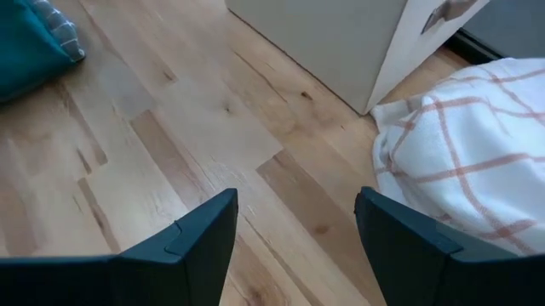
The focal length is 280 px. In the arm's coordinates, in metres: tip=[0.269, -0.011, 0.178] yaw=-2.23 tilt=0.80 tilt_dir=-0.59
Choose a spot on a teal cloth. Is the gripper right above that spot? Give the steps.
Teal cloth: pixel (35, 59)
Spot straight below the gripper: (296, 250)
Offset right in the picture ≈ -0.337 m
Offset up in the picture ≈ 0.234 m
Picture right, in the arm's axes = (cos(yaw), sin(yaw)) = (cos(-2.23), sin(-2.23)) = (-0.612, -0.790)
Picture up, in the arm's axes = (-sin(yaw), cos(yaw)) = (0.790, -0.612)
Move = offset right × picture right + offset up × picture up = -0.337 × (-0.612, -0.790) + 0.234 × (0.790, -0.612) = (0.391, 0.123) m
Goal = tip + move = (0.269, -0.011) + (0.391, 0.123) = (0.660, 0.112) m
Distance to move = √(0.391² + 0.123²) = 0.410 m
Lined up (within 0.02 m)? 0.410 ≥ 0.02, so no
